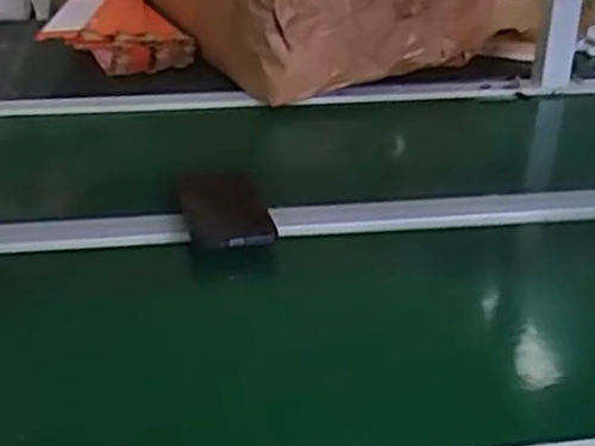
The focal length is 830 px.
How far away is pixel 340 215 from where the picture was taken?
0.790m

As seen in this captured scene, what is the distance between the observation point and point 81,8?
1.275 m

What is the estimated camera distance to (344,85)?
110.8cm

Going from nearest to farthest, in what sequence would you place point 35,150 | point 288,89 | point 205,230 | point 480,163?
point 205,230
point 288,89
point 480,163
point 35,150

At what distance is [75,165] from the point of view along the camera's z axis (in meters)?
1.787

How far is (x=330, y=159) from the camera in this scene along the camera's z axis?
1.101 m

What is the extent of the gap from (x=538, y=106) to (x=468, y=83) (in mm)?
102

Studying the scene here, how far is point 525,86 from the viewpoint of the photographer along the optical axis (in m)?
1.155

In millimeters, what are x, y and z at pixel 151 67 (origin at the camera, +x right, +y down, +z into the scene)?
(-206, -220, 1173)

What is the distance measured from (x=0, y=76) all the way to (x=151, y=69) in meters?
0.245

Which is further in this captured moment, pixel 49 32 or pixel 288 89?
pixel 49 32

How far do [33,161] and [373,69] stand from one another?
2.990ft

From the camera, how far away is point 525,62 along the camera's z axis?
120.4cm

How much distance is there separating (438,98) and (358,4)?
0.170 metres

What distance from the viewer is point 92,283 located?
1.364 metres

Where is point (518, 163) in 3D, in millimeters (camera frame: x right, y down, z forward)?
(310, -84, 1170)

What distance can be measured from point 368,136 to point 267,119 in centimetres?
13.6

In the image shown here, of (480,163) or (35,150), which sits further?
(35,150)

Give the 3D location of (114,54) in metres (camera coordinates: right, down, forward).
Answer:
(-0.257, -0.238, 1.167)

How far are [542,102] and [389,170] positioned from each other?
0.241 m

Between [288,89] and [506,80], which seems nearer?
[288,89]

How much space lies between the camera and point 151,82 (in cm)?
119.1

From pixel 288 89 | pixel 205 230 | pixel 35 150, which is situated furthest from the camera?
pixel 35 150
